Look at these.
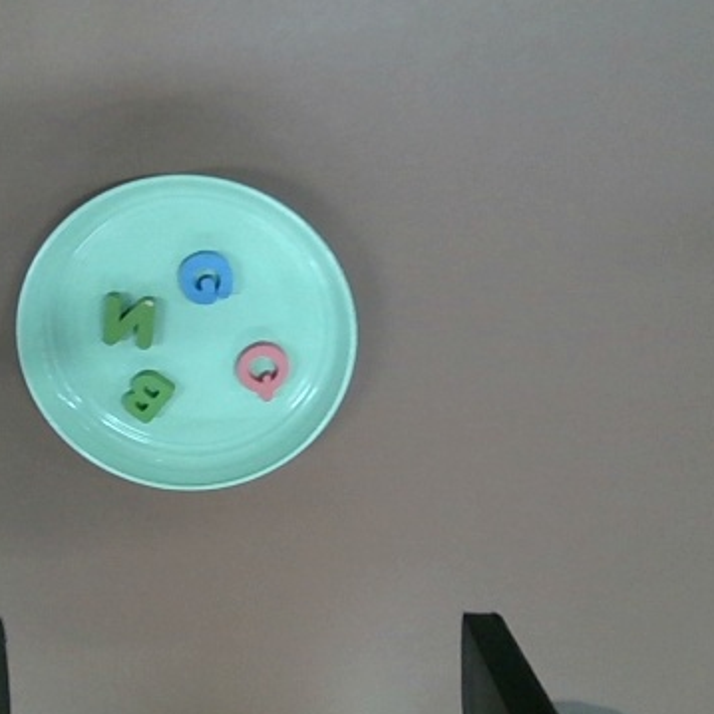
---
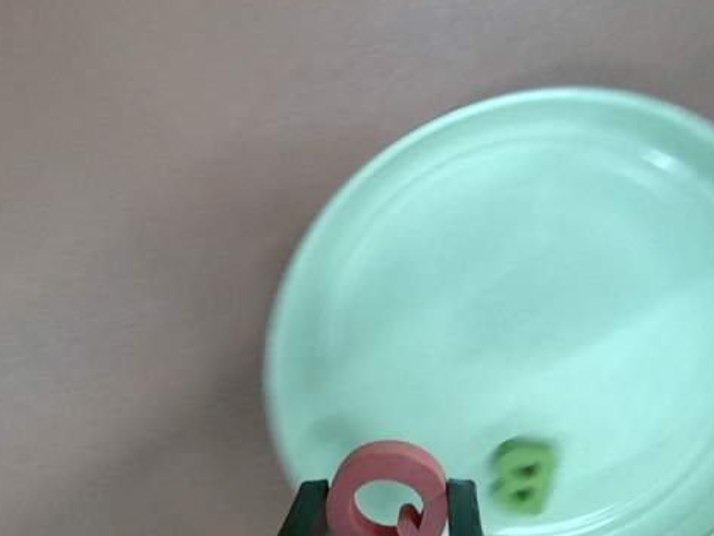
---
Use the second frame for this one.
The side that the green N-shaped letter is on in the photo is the right.
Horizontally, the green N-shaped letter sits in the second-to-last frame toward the left.
